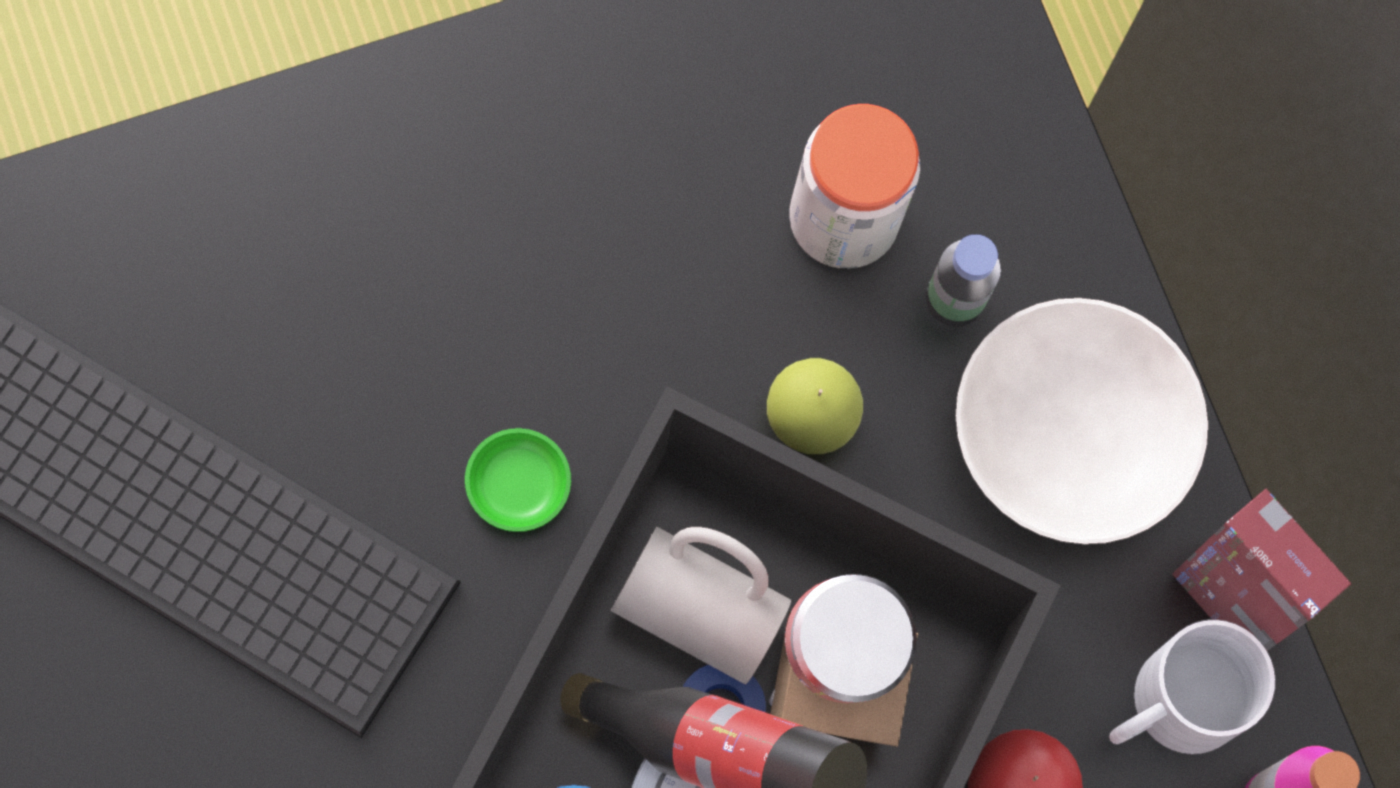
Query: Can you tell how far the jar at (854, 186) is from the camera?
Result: 2.01 m
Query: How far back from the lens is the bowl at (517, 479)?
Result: 2.08 m
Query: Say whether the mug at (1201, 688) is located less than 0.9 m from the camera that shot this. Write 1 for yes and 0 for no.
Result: 0
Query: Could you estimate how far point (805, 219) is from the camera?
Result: 2.08 m
